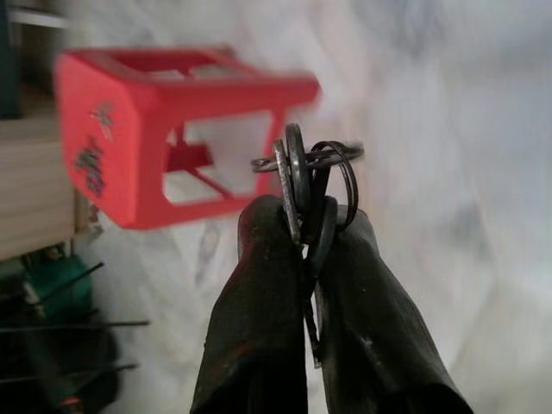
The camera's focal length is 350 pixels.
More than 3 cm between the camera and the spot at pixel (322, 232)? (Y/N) Y
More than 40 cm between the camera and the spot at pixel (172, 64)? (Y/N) Y
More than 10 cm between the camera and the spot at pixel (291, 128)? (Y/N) N
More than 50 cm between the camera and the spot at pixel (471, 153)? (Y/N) Y
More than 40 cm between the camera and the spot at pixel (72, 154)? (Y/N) Y
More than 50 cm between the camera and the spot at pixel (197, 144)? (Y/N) Y
